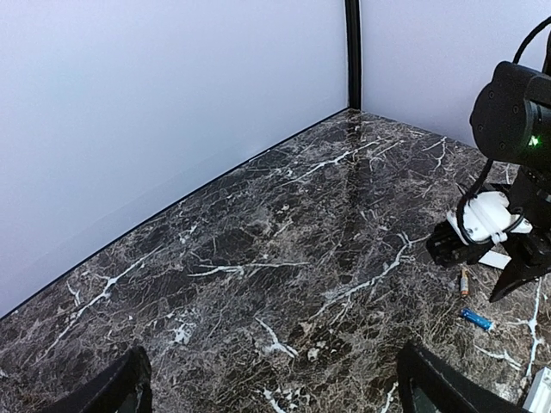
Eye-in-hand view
**Question:** The spot at pixel <438, 286> or the spot at pixel <275, 392>: which one is nearer the camera?
**Answer:** The spot at pixel <275, 392>.

**Question:** What is the distance between the camera and the spot at pixel <326, 372>?
**Answer:** 0.275 m.

**Question:** Which one's further back, the spot at pixel <373, 42> or the spot at pixel <70, 98>?
**Answer:** The spot at pixel <373, 42>.

**Question:** what depth is the spot at pixel <220, 325> at
**Answer:** 0.338 m.

**Question:** Distance of the spot at pixel <269, 144> from the lens?
**Answer:** 0.699 m.

**Question:** What's the distance between the spot at pixel <438, 286> and the spot at pixel <373, 42>?
**Answer:** 0.697 m.

